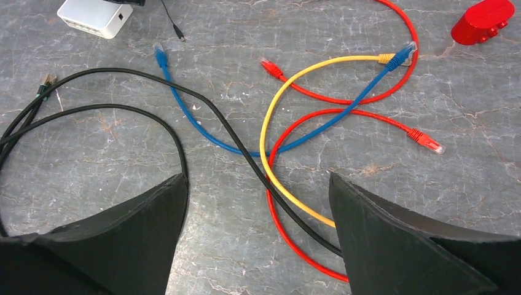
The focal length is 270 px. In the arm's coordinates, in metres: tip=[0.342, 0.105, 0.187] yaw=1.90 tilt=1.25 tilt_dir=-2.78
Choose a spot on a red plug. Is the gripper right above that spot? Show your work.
Red plug: at (270, 67)
Where the gripper would land: (272, 215)
Offset right in the image ≈ 0.002 m
Offset up in the image ≈ 0.198 m
Image right, in the arm's axes = (cos(yaw), sin(yaw)) = (cos(1.90), sin(1.90)) = (-0.323, 0.946)
Image up, in the arm's axes = (-sin(yaw), cos(yaw)) = (-0.946, -0.323)
Move = offset right * image right + offset up * image up = 0.002 * (-0.323, 0.946) + 0.198 * (-0.946, -0.323) = (-0.188, -0.062) m
Goal = tip + move = (0.342, 0.105) + (-0.188, -0.062) = (0.154, 0.043) m
Length of the move = sqrt((-0.188)^2 + (-0.062)^2) = 0.198 m
Lined up (within 0.02 m)? 0.198 >= 0.02, so no
